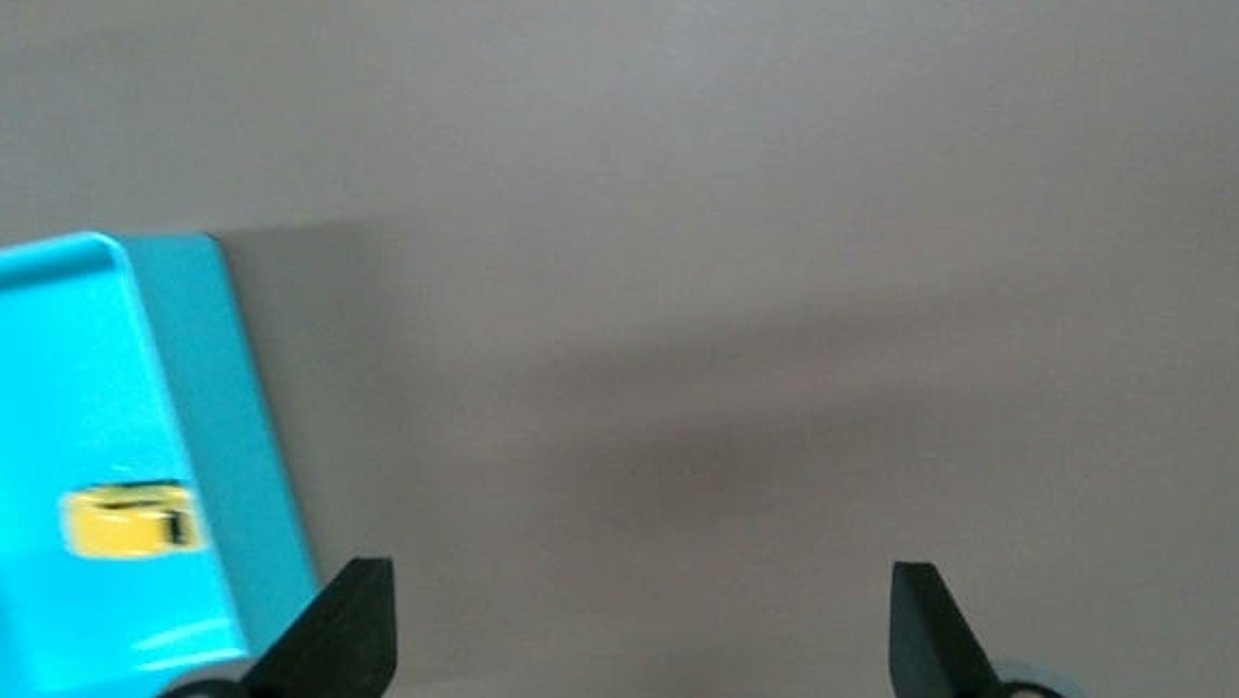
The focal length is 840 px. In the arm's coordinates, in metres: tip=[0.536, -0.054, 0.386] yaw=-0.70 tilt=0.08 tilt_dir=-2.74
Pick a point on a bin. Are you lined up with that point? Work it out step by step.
Bin: pixel (206, 402)
Going straight down, the gripper lands at: (707, 256)
Gap right in the picture ≈ -0.302 m
Gap up in the picture ≈ -0.074 m
Picture right, in the arm's axes = (cos(yaw), sin(yaw)) = (cos(-0.70), sin(-0.70)) = (0.765, -0.644)
Picture up, in the arm's axes = (-sin(yaw), cos(yaw)) = (0.644, 0.765)
Move = gap right × picture right + gap up × picture up = -0.302 × (0.765, -0.644) + (-0.074) × (0.644, 0.765) = (-0.279, 0.138) m
Target = tip + move = (0.536, -0.054) + (-0.279, 0.138) = (0.257, 0.084) m
Length of the move = √((-0.279)² + 0.138²) = 0.311 m
Lined up (within 0.02 m)? 0.311 ≥ 0.02, so no
